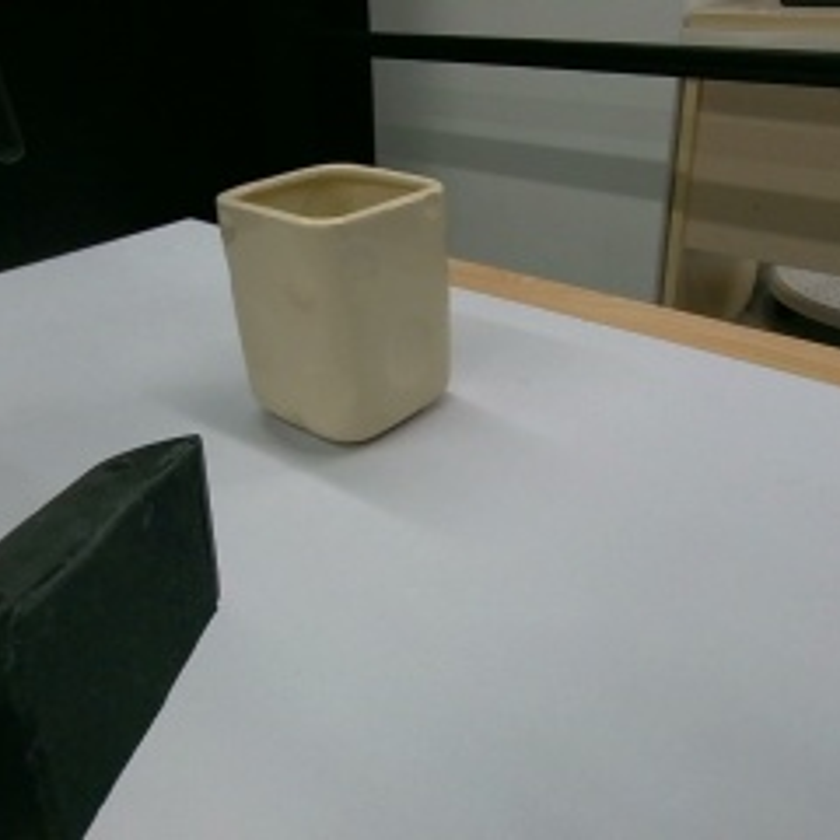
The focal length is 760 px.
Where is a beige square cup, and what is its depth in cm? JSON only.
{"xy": [330, 229], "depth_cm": 29.0}
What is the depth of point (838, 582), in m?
0.269
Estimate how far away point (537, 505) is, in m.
0.310
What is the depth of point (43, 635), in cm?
6.1
